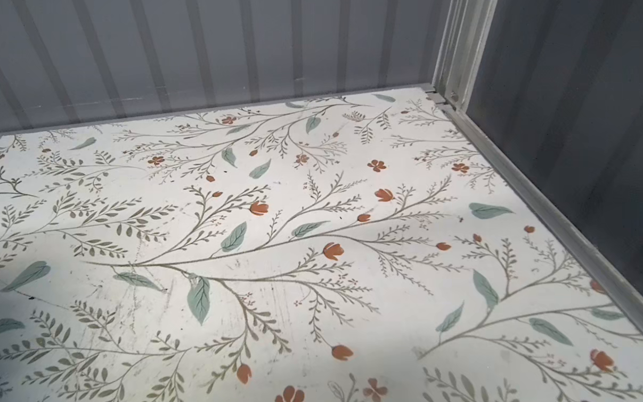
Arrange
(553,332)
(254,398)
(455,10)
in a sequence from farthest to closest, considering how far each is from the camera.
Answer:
(455,10) → (553,332) → (254,398)

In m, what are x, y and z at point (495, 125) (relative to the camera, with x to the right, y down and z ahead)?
(0.202, -0.081, 0.442)

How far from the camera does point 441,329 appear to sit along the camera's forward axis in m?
0.22

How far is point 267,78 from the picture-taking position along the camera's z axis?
1.495ft

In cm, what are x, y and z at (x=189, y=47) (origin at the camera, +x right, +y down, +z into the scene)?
(-15.3, -16.5, 41.4)

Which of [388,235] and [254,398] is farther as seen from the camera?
[388,235]

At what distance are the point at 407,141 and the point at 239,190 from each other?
17.3cm

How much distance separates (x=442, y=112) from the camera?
410 millimetres

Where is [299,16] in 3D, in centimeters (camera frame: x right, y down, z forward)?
(-2.8, -19.6, 42.1)

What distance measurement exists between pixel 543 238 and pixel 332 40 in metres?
0.31

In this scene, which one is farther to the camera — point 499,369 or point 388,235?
point 388,235

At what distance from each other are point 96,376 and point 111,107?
342mm

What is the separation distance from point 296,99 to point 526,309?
0.34 meters

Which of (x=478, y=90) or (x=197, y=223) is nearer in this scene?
(x=197, y=223)

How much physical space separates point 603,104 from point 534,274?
0.15 m

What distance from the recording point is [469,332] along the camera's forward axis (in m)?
0.22

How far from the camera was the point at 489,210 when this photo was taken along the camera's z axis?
29.5 centimetres

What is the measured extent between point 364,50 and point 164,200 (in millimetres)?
302

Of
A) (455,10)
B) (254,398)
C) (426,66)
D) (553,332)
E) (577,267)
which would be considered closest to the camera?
(254,398)

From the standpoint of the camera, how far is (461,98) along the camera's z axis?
0.49 metres

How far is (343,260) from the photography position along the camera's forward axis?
256mm

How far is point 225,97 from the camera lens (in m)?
0.46

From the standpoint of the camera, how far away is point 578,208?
340 millimetres
